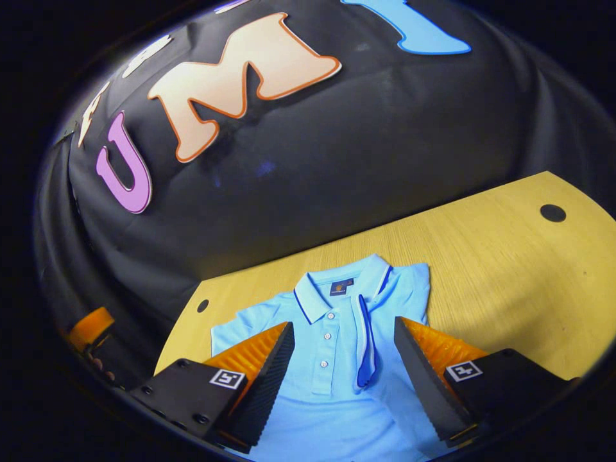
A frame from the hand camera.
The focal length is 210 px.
[request] Camera-to-desk @ (507, 276) range, in meters? No need to be exact. Number only.
[reply] 0.15
[request] Which of the shirt @ (341, 359) and pixel (482, 182) is at the front, depth-wise?
[reply] shirt @ (341, 359)
[request] In terms of distance from the camera, by what margin does pixel (298, 145) exceed pixel (397, 324), in meters? No need to be exact. Number only.
[reply] 0.20
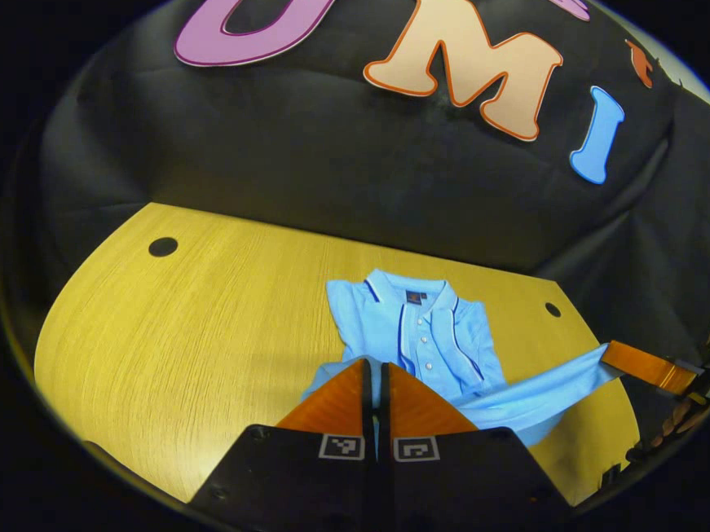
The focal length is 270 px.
[request] Camera-to-pixel (442, 245) range, in meters? No need to be exact. Number only.
[reply] 0.50
[request] Which of the collar @ (399, 285) and the table @ (186, 338) is at the front, depth-wise?
[reply] table
[request] In terms of distance from the camera, by what margin does the shirt @ (423, 341) exceed pixel (250, 371), in meters? No need to be exact. Number only.
[reply] 0.08
